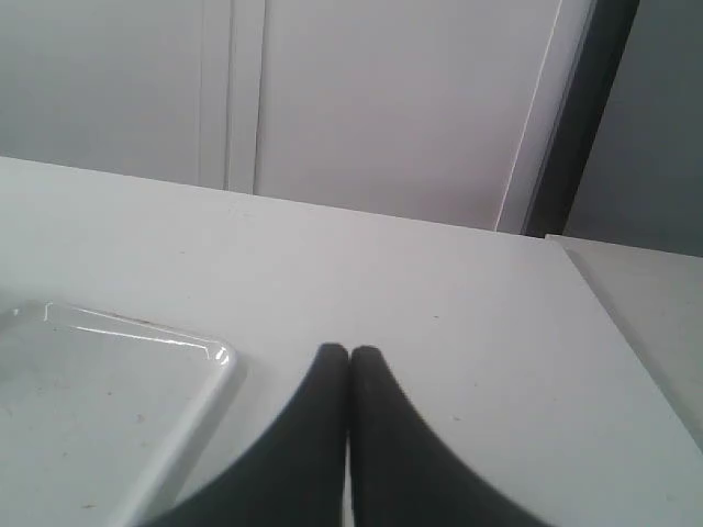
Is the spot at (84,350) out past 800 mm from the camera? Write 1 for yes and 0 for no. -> 0
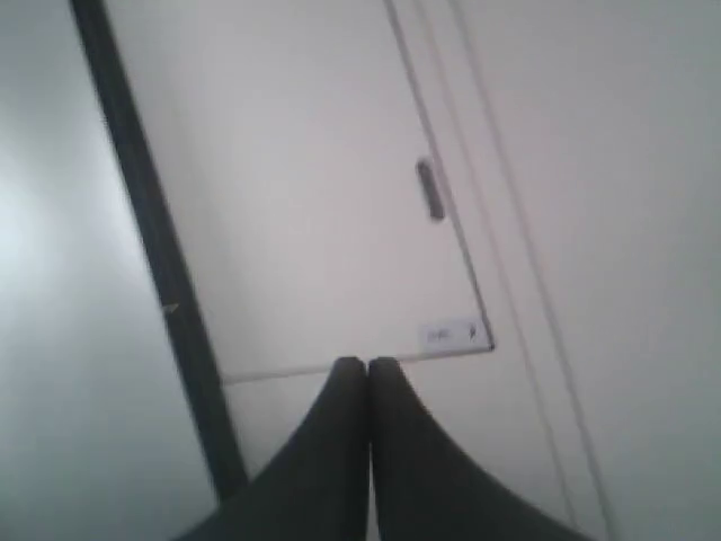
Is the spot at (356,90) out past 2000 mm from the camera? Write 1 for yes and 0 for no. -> 0
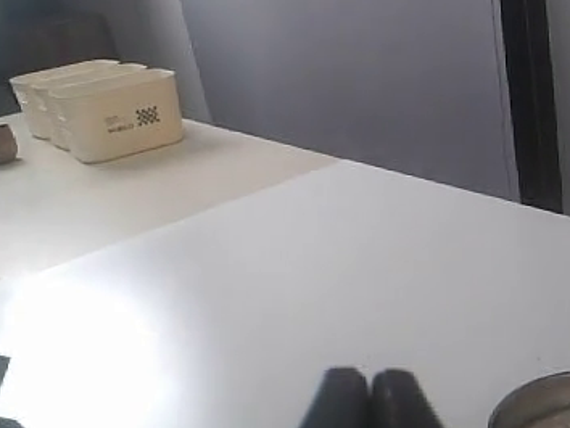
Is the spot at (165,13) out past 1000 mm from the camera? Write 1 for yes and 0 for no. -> 1
